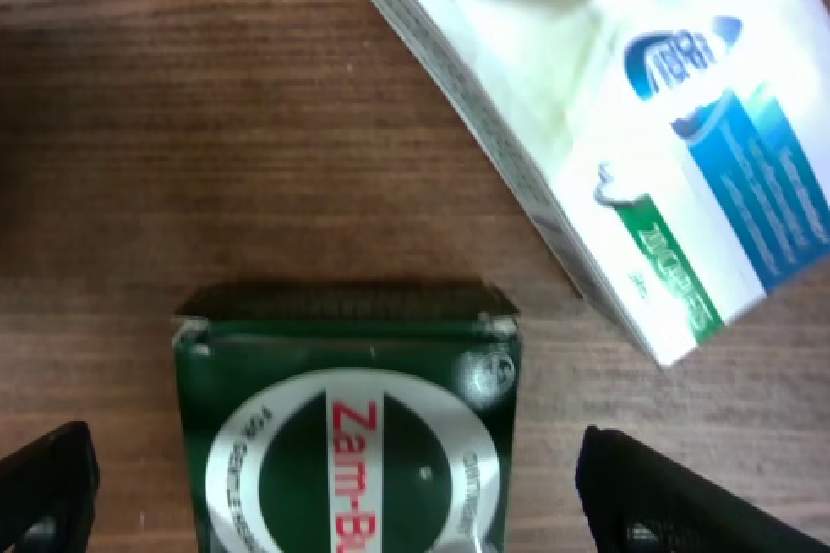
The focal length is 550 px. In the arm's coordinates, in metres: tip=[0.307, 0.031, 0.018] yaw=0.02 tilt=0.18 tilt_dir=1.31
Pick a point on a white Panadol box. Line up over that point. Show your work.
White Panadol box: pixel (644, 68)
Spot straight below the gripper: (349, 446)
Gap right in the picture ≈ 0.042 m
Gap up in the picture ≈ 0.064 m
Picture right, in the arm's axes = (cos(yaw), sin(yaw)) = (cos(0.02), sin(0.02)) = (1.000, 0.020)
Picture up, in the arm's axes = (-sin(yaw), cos(yaw)) = (-0.020, 1.000)
Move = gap right × picture right + gap up × picture up = 0.042 × (1.000, 0.020) + 0.064 × (-0.020, 1.000) = (0.041, 0.065) m
Goal = tip + move = (0.307, 0.031) + (0.041, 0.065) = (0.348, 0.096) m
Distance to move = √(0.041² + 0.065²) = 0.077 m
Lined up before moving (within 0.02 m)? 0.077 ≥ 0.02, so no
